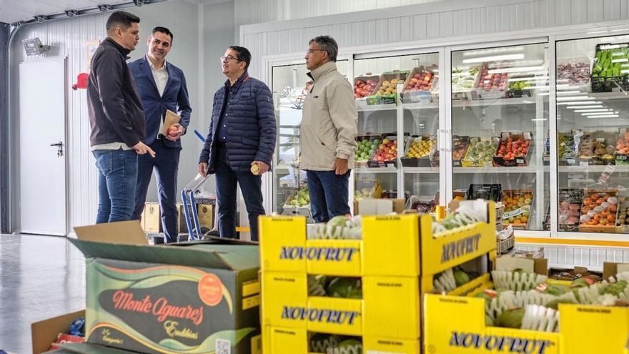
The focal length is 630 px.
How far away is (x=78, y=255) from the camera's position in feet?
20.6

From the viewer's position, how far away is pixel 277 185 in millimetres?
6480

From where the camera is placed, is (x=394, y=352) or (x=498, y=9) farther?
(x=498, y=9)

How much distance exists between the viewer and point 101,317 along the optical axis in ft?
6.07

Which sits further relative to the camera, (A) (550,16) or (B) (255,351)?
(A) (550,16)

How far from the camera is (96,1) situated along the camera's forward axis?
7984mm

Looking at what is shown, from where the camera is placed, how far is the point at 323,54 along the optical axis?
4.19 m

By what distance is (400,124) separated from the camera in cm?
596

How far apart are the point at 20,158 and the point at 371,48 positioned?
19.0ft

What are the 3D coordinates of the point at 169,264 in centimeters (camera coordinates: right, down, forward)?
(-39, 24, 171)

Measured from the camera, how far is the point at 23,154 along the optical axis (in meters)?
8.97

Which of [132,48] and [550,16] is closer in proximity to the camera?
[132,48]

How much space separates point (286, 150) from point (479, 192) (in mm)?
1981

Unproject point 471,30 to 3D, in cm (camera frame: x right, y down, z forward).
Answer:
(135, -126, 542)

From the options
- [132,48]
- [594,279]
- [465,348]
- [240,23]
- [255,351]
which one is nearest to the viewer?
[465,348]

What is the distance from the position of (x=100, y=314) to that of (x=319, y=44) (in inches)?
107

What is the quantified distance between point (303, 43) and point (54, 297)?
336 centimetres

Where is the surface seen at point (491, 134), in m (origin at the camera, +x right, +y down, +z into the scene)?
(1.63, -0.39, 5.80)

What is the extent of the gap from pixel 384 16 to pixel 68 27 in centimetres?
492

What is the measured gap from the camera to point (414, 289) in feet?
4.61

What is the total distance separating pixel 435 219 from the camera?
7.29 ft

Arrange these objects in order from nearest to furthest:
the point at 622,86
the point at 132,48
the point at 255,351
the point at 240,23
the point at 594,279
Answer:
the point at 255,351 → the point at 594,279 → the point at 132,48 → the point at 622,86 → the point at 240,23

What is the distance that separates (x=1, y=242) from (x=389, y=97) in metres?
5.08
